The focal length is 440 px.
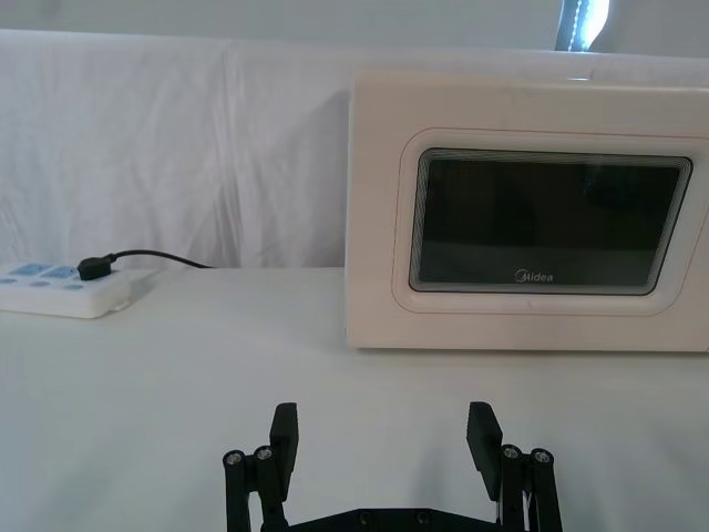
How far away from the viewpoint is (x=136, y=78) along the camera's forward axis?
582 millimetres

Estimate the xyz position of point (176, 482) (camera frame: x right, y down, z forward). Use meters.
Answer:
(-0.117, 0.139, 0.280)

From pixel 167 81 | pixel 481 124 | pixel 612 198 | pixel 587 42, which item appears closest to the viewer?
pixel 481 124

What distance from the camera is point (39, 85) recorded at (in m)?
0.577

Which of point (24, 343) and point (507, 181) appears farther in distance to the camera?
point (24, 343)

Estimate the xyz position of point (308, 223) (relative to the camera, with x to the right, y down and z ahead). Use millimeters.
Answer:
(-76, -66, 670)

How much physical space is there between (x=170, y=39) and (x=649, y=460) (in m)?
0.685

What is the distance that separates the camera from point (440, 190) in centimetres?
35.7

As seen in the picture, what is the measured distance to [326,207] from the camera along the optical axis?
66.3 cm

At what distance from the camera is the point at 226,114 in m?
0.606

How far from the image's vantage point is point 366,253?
371mm

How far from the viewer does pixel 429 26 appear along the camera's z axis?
2.660ft

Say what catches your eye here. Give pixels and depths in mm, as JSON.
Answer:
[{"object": "white power strip", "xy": [61, 290], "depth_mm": 470}]

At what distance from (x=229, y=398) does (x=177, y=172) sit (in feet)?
1.290

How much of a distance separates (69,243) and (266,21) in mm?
501

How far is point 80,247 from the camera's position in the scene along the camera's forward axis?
0.656 meters

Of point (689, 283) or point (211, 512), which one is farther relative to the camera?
point (689, 283)

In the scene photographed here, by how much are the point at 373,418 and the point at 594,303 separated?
0.750ft
